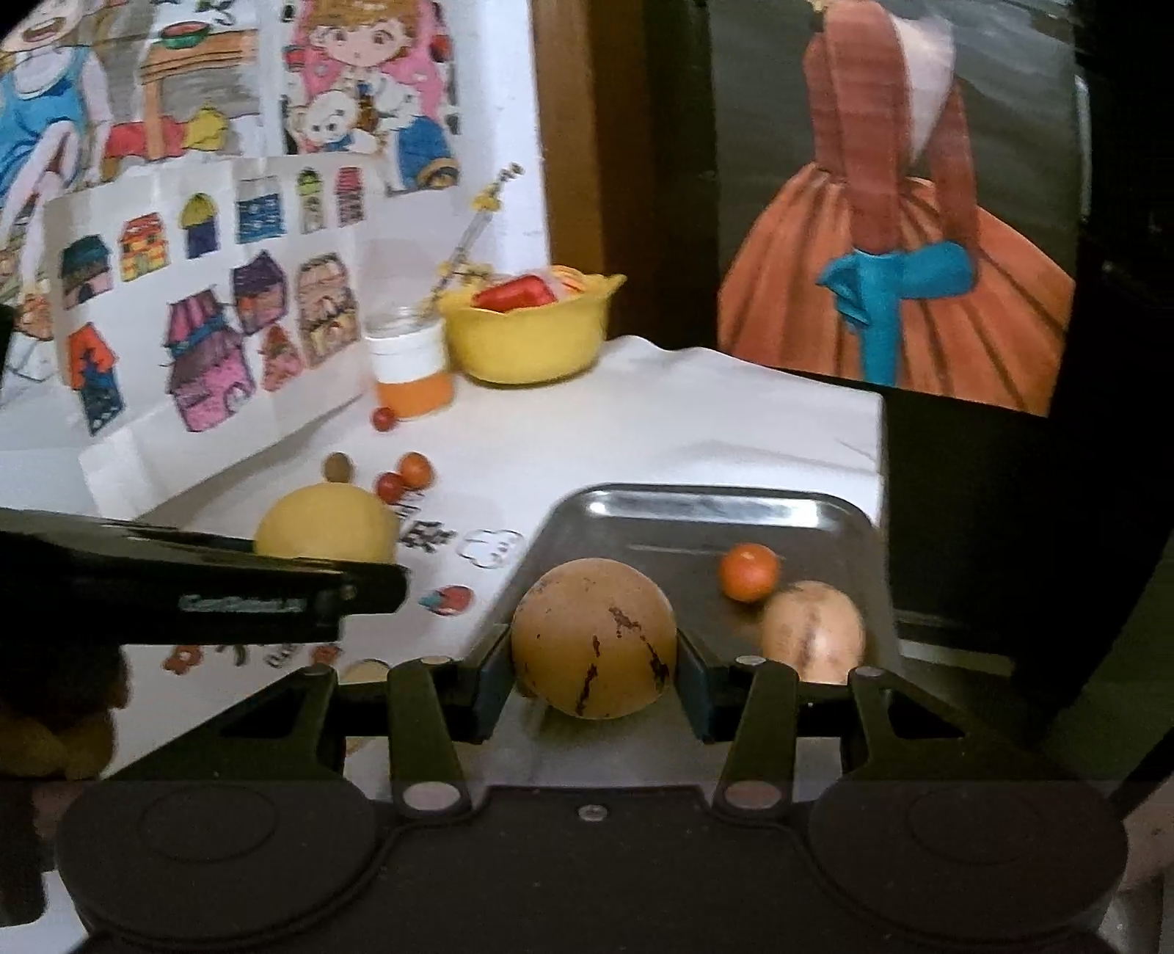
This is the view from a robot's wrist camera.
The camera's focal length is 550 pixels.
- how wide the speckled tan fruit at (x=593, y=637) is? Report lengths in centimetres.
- 4.1 cm
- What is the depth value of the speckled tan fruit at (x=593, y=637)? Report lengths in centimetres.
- Close to 12.4 cm.
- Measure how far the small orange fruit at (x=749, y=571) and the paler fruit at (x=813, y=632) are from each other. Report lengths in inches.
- I'd say 2.7 in.
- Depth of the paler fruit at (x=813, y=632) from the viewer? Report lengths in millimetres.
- 212 mm, roughly.
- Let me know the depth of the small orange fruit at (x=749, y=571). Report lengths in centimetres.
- Depth: 27.6 cm.
